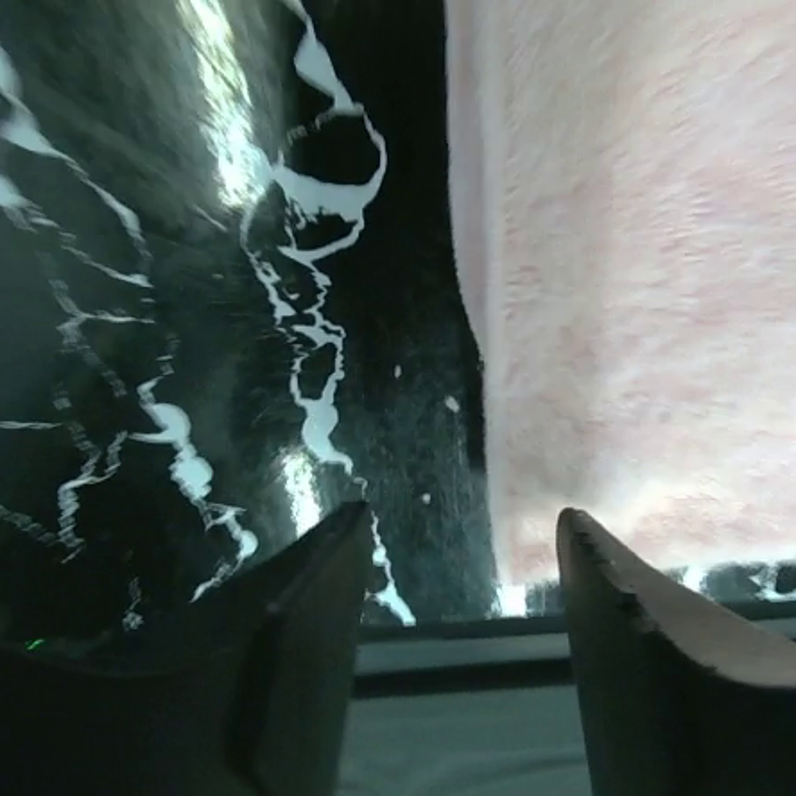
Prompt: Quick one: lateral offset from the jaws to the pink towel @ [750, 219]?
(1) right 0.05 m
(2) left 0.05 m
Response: 1

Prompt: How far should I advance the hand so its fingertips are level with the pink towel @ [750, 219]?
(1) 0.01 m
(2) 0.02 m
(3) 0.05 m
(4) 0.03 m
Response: 4

